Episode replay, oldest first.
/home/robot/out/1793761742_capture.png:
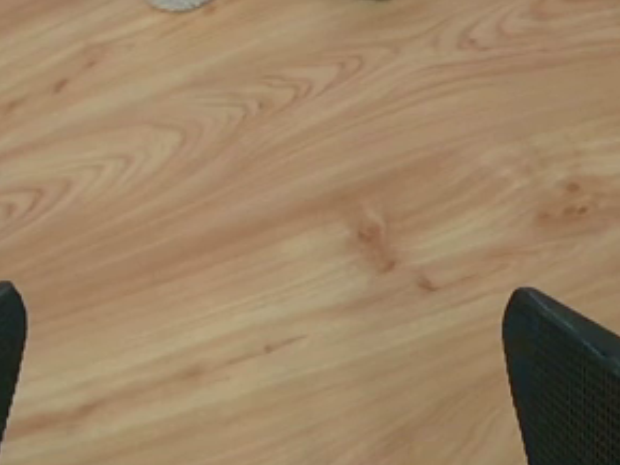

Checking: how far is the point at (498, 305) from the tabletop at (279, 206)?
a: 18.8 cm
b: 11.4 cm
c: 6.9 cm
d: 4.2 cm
b
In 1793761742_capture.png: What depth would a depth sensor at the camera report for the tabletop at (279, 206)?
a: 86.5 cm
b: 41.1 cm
b
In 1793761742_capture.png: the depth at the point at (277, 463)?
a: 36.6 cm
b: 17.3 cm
a
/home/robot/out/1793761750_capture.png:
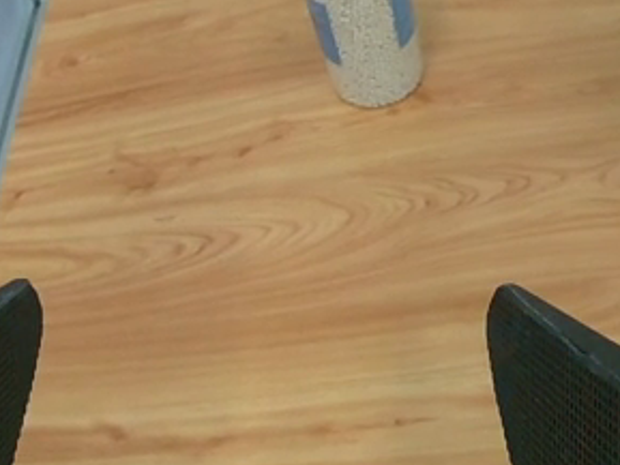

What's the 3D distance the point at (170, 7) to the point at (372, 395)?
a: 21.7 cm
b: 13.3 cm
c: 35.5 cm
c
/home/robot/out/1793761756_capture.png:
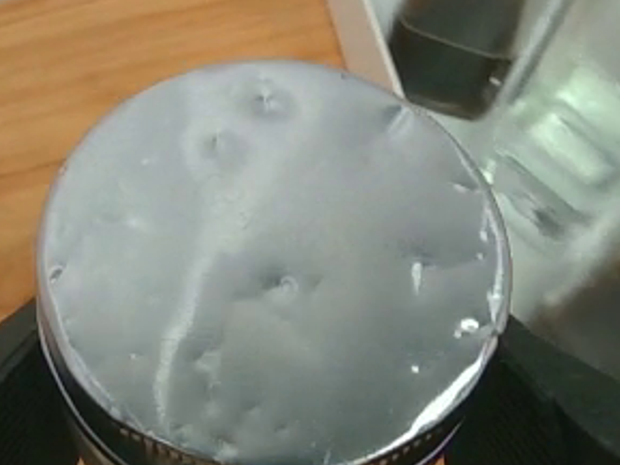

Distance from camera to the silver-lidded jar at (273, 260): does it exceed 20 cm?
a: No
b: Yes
a
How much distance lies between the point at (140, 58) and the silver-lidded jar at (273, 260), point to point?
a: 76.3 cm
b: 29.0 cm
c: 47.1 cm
b
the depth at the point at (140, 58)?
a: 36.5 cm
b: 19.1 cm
a
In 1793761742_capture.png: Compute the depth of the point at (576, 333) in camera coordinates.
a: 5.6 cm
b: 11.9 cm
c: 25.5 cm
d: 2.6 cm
b
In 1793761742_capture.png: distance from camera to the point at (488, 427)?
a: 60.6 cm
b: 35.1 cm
b
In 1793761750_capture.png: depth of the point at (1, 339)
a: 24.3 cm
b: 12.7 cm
b
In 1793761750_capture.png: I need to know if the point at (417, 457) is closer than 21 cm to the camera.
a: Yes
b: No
b
